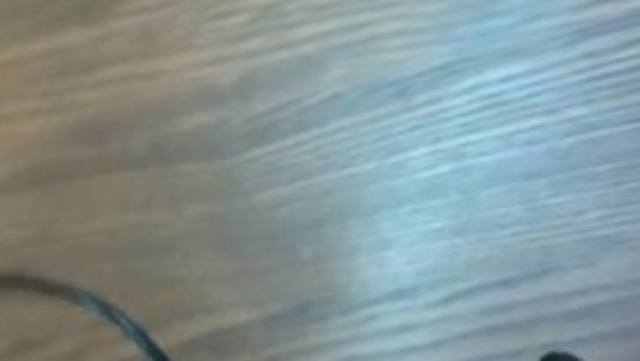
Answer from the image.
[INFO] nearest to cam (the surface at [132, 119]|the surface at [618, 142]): the surface at [618, 142]
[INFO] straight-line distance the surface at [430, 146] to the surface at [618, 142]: 6.9 cm
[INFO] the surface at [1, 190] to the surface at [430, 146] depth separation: 6.2 cm
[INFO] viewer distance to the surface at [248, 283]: 35.8 cm
